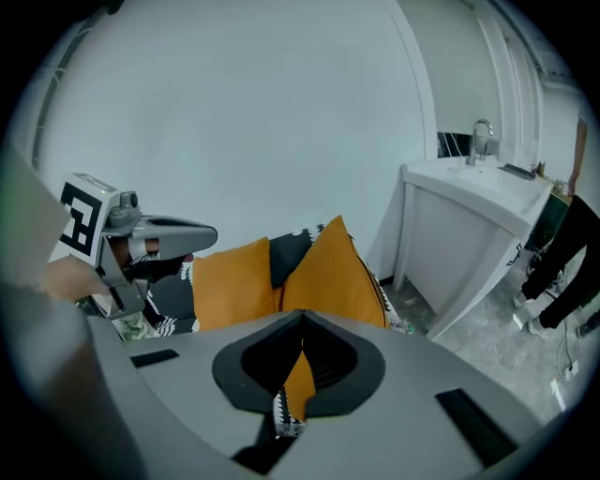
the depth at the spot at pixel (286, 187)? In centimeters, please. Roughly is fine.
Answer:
52 cm.
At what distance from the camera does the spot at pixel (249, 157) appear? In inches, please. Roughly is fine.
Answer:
17 in.
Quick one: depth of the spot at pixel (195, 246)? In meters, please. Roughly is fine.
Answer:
0.15 m.
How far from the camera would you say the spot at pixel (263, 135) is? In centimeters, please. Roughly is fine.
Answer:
41 cm.
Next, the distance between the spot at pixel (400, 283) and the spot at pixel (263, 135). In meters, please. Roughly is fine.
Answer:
1.12 m.
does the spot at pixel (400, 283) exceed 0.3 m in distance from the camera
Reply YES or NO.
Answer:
YES.
